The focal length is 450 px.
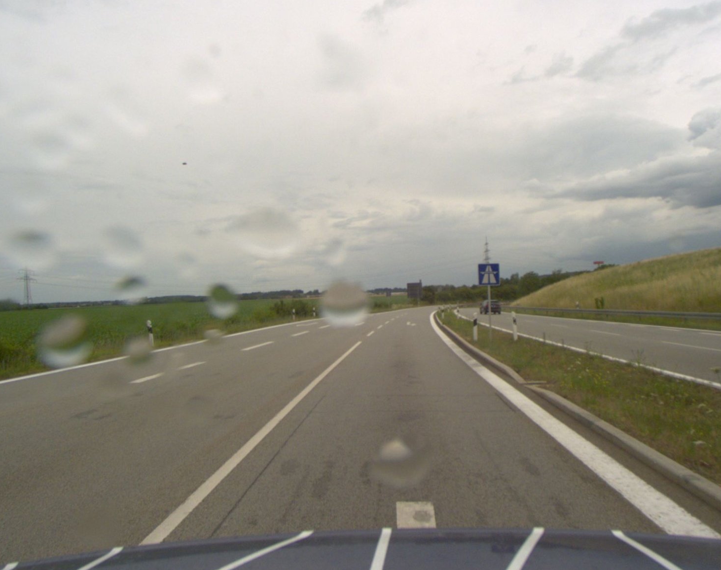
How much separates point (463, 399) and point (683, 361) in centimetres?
706

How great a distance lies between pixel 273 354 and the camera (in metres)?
14.2

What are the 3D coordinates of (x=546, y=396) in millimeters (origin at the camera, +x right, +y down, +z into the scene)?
(3055, 1795, 7039)

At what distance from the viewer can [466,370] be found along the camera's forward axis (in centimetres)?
1009

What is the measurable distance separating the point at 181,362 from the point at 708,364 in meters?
13.6

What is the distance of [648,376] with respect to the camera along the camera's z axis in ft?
25.2

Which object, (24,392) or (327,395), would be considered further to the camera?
(24,392)

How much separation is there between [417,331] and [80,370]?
15.1 metres

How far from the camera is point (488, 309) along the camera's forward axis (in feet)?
158

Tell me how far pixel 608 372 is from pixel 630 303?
31593 mm

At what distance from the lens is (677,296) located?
29.7 meters

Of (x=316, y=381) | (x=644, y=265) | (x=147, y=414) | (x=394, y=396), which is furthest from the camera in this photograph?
(x=644, y=265)

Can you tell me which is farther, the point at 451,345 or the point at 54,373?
the point at 451,345

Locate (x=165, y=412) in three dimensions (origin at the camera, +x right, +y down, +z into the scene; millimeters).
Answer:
(-2943, 1955, 7019)

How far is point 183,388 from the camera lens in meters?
8.98

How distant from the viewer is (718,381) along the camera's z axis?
312 inches

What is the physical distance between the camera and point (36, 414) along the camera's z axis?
719cm

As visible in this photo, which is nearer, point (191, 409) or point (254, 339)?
point (191, 409)

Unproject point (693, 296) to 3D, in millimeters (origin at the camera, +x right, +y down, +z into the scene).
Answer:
(22806, 762, 29122)

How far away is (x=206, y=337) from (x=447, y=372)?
51.4ft

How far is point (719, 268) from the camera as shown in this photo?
121ft

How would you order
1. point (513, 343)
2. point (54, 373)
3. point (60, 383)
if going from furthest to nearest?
point (513, 343), point (54, 373), point (60, 383)

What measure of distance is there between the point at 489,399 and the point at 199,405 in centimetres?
471
